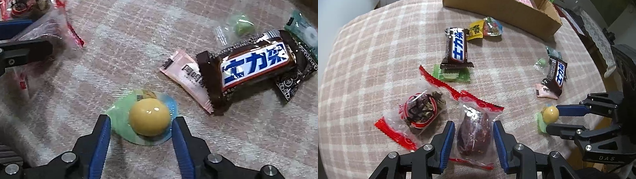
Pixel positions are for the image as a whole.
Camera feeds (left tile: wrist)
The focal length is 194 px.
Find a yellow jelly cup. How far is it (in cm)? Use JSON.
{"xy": [148, 116], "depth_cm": 12.0}
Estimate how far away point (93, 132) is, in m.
0.099
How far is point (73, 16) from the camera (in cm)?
17.5
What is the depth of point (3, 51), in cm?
10.8
